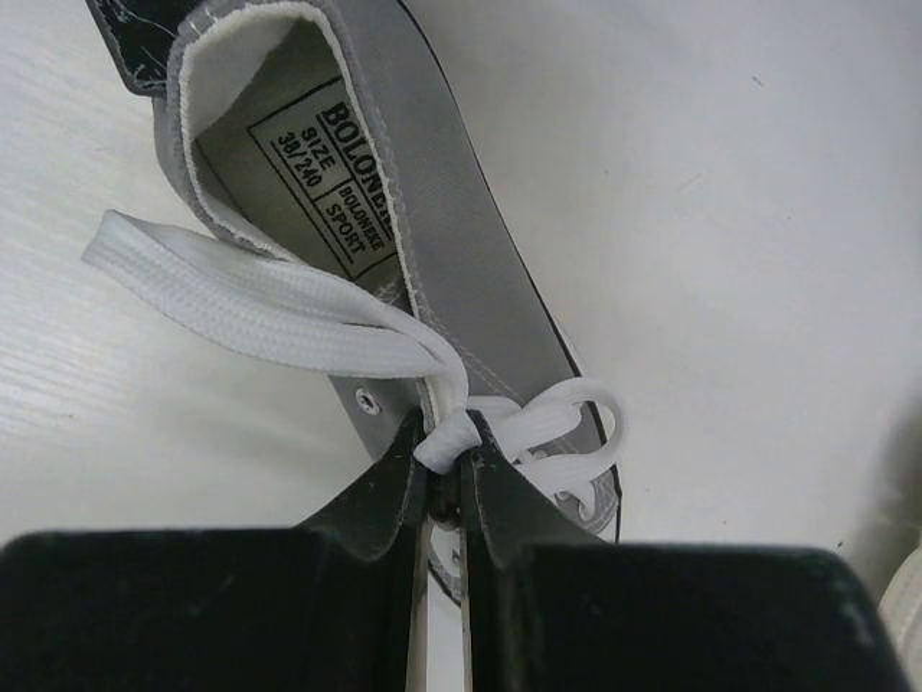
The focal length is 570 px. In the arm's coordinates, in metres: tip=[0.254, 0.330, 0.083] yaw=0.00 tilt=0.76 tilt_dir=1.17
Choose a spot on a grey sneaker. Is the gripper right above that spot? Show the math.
Grey sneaker: pixel (366, 265)
Spot straight below the gripper: (384, 372)
Error right in the image ≈ -0.020 m
Error up in the image ≈ 0.042 m
Image right, in the arm's axes = (cos(yaw), sin(yaw)) = (cos(0.00), sin(0.00)) = (1.000, 0.000)
Image up, in the arm's axes = (-sin(yaw), cos(yaw)) = (0.000, 1.000)
Move = error right * image right + error up * image up = -0.020 * (1.000, 0.000) + 0.042 * (0.000, 1.000) = (-0.020, 0.042) m
New position = tip + move = (0.254, 0.330) + (-0.020, 0.042) = (0.234, 0.372) m
Length of the move = sqrt((-0.020)^2 + 0.042^2) = 0.047 m
Lined up (within 0.02 m)? 0.047 >= 0.02, so no
